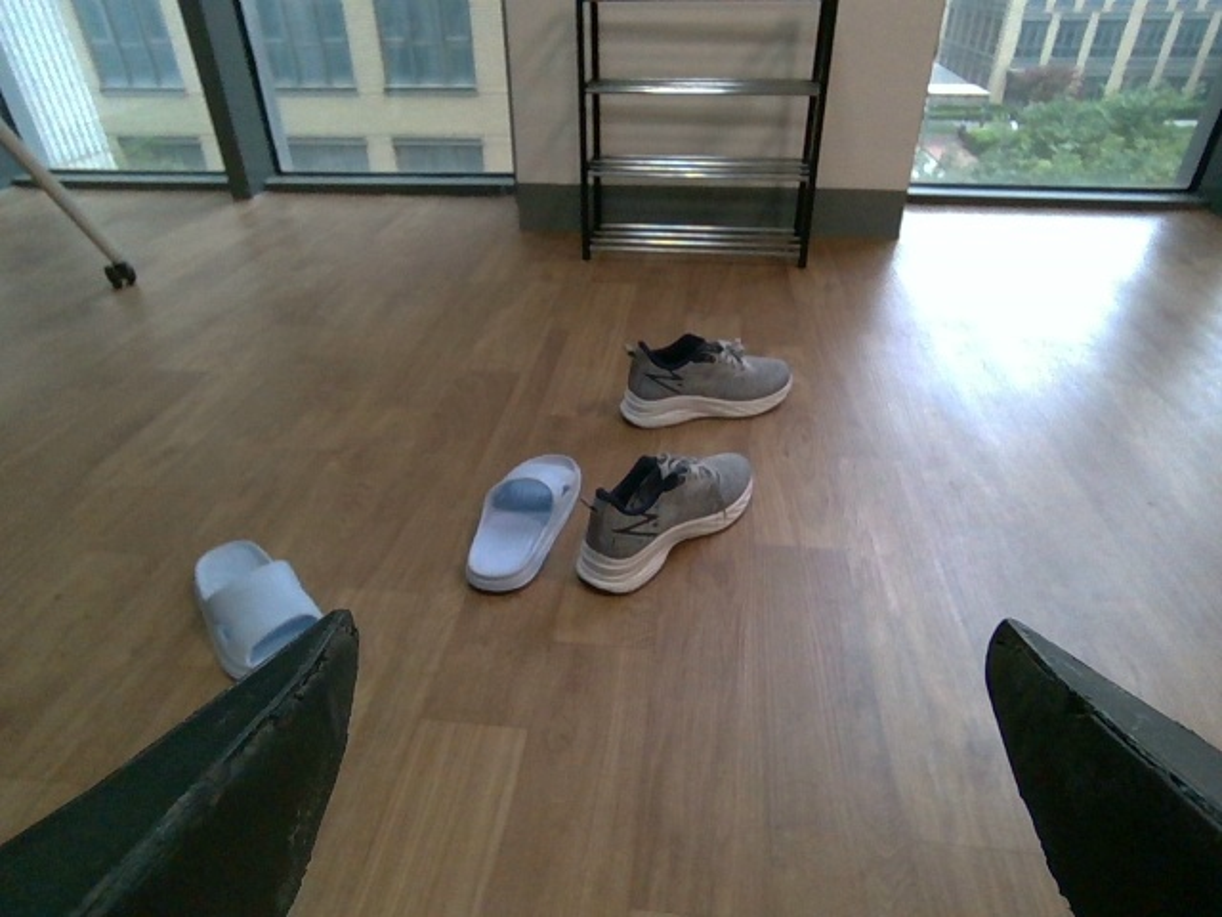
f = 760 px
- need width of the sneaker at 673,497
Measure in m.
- Roughly 0.098 m
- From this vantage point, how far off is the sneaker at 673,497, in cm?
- Roughly 86.5 cm
